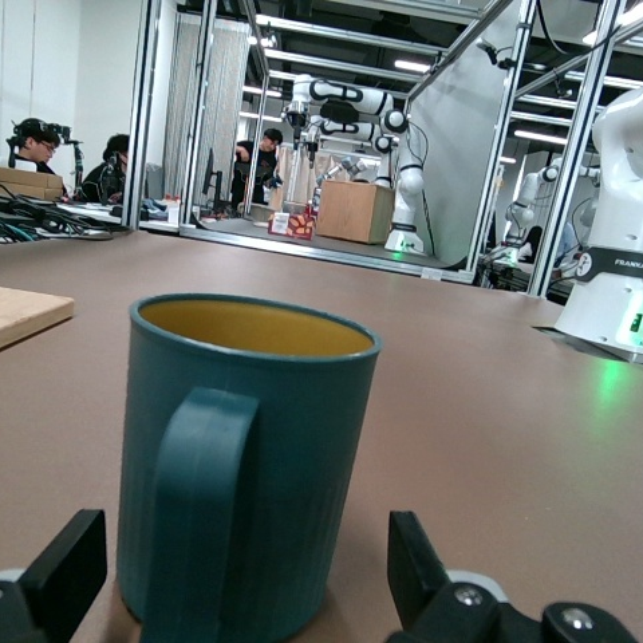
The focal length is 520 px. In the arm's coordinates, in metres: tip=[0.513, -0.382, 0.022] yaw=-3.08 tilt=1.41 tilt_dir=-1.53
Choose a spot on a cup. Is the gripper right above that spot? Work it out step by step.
Cup: at (248, 389)
Going straight down, the gripper lands at: (236, 609)
Error right in the image ≈ -0.005 m (measured parallel to the ground, though from here the point appears right of the landing spot)
Error up in the image ≈ -0.021 m (measured parallel to the ground, though from here the point appears above the landing spot)
Image right, in the arm's axes = (cos(yaw), sin(yaw)) = (cos(-3.08), sin(-3.08)) = (-0.998, -0.062)
Image up, in the arm's axes = (-sin(yaw), cos(yaw)) = (0.062, -0.998)
Move = error right * image right + error up * image up = -0.005 * (-0.998, -0.062) + (-0.021) * (0.062, -0.998) = (0.004, 0.021) m
New position = tip + move = (0.513, -0.382) + (0.004, 0.021) = (0.517, -0.361) m
Length of the move = sqrt(0.004^2 + 0.021^2) = 0.021 m
Lined up (within 0.02 m)? 0.021 >= 0.02, so no
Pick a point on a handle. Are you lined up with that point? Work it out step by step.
Handle: at (201, 449)
Going straight down, the gripper lands at: (236, 609)
Error right in the image ≈ -0.013 m
Error up in the image ≈ -0.038 m (measured parallel to the ground, though from here the point appears above the landing spot)
Image right, in the arm's axes = (cos(yaw), sin(yaw)) = (cos(-3.08), sin(-3.08)) = (-0.998, -0.062)
Image up, in the arm's axes = (-sin(yaw), cos(yaw)) = (0.062, -0.998)
Move = error right * image right + error up * image up = -0.013 * (-0.998, -0.062) + (-0.038) * (0.062, -0.998) = (0.011, 0.039) m
New position = tip + move = (0.513, -0.382) + (0.011, 0.039) = (0.524, -0.343) m
Length of the move = sqrt(0.011^2 + 0.039^2) = 0.041 m
Lined up (within 0.02 m)? 0.041 >= 0.02, so no
